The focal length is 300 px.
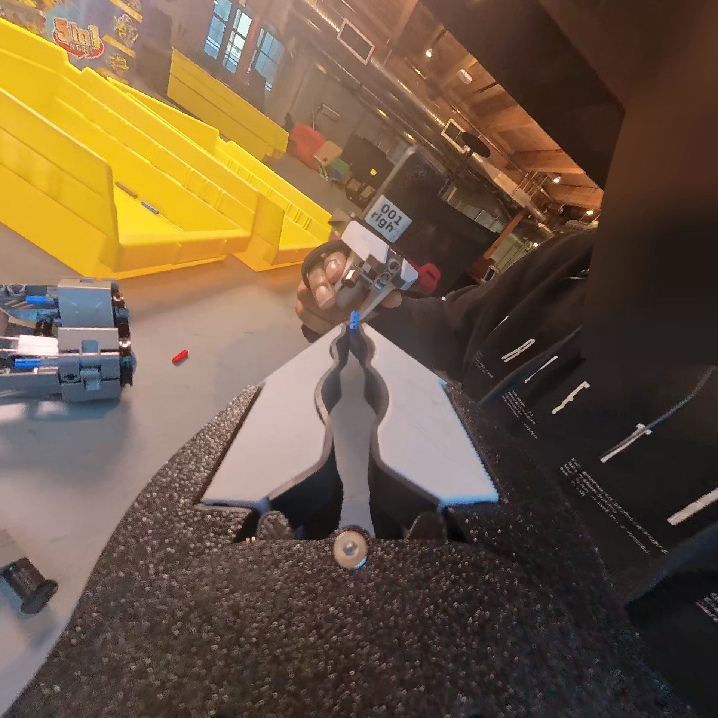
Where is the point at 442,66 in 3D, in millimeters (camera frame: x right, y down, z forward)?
(1250, -4382, 4505)

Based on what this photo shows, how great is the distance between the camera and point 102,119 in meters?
0.38

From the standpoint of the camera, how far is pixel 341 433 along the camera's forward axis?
0.941 feet

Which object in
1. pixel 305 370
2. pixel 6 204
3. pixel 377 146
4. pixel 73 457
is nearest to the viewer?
pixel 305 370

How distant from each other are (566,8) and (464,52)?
5.662 feet

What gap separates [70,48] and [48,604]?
0.68 metres

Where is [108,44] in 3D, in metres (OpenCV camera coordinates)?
(-0.375, -0.471, 0.451)

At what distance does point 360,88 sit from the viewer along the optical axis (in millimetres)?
4569

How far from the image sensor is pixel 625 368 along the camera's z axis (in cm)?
22.9

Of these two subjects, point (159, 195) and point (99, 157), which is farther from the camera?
point (159, 195)

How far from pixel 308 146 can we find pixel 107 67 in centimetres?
296.0

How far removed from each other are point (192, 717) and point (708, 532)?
243mm

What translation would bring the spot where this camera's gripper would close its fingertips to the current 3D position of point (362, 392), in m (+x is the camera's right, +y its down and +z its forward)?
(0.004, 0.055, 0.210)

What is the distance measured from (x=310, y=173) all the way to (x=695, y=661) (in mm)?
1716

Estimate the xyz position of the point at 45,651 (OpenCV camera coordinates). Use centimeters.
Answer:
(-11.4, 10.6, 10.9)

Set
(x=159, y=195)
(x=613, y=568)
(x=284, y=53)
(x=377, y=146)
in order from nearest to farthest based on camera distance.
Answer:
1. (x=613, y=568)
2. (x=159, y=195)
3. (x=284, y=53)
4. (x=377, y=146)

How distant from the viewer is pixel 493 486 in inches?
2.63

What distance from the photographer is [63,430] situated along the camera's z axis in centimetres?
16.3

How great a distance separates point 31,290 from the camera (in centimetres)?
18.5

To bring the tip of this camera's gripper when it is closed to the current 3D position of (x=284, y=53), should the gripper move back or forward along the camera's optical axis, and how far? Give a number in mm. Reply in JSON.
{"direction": "forward", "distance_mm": 4016}

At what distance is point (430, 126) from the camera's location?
16.366ft

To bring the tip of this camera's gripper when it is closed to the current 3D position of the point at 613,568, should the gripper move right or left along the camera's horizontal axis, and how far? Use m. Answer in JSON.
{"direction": "right", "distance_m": 0.152}

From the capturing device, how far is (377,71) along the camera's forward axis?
4.52 m

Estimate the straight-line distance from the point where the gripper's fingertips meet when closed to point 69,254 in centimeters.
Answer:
26.0

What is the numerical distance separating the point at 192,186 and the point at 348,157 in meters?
4.63

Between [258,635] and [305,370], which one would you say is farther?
[305,370]
